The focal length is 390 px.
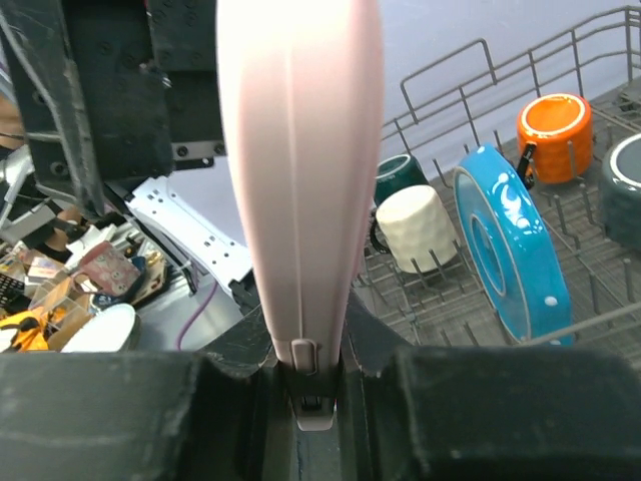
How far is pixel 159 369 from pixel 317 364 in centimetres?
5.3

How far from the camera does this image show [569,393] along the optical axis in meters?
0.03

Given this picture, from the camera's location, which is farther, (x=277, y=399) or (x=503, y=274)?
(x=503, y=274)

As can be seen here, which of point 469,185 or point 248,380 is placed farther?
point 469,185

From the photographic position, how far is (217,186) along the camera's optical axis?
785 mm

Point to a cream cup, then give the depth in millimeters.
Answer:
[416,228], 480 millimeters

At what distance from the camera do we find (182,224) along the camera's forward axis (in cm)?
51.6

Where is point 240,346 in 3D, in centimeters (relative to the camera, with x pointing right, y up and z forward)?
(-1.7, -2.2, 8.1)

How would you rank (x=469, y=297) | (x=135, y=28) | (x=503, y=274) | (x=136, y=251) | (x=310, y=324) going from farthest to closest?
(x=136, y=251) → (x=469, y=297) → (x=503, y=274) → (x=135, y=28) → (x=310, y=324)

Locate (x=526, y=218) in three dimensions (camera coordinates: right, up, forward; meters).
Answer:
(0.141, 0.015, 0.269)

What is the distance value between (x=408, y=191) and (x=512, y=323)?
0.724 feet

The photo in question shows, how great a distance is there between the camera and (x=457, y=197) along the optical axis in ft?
1.35

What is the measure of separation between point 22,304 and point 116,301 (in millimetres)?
2451

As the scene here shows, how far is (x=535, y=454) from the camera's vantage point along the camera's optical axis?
0.03 meters

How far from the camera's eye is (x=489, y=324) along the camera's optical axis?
462 mm

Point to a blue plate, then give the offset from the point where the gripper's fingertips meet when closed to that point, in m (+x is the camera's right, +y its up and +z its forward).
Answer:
(506, 250), offset (0.143, 0.010, 0.148)

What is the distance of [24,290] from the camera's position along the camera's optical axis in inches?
109.72

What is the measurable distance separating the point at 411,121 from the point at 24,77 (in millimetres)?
666

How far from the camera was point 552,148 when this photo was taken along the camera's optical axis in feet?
1.59
